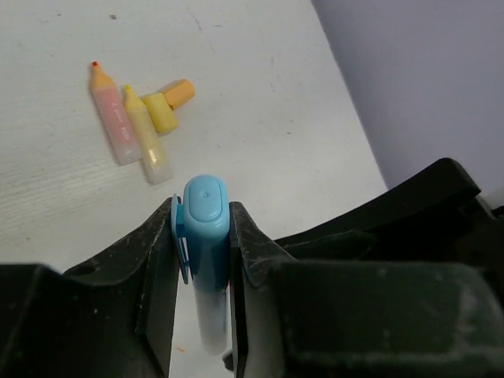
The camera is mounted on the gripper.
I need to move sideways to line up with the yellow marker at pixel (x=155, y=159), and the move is 6cm to the left.
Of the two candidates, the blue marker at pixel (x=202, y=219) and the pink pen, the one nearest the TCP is the blue marker.
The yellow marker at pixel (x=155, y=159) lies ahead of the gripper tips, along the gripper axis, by 14cm.
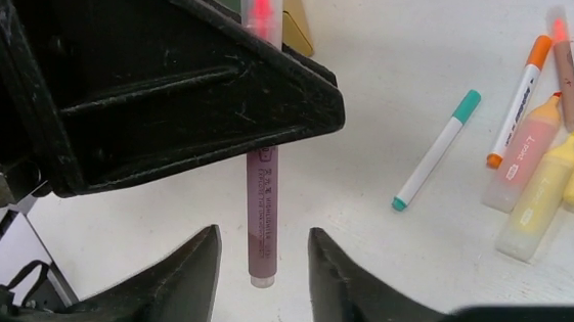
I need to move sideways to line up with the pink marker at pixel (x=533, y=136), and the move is 20cm to the right.
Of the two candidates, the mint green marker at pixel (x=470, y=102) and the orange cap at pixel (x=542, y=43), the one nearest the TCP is the mint green marker.
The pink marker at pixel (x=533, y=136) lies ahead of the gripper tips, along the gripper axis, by 14cm.
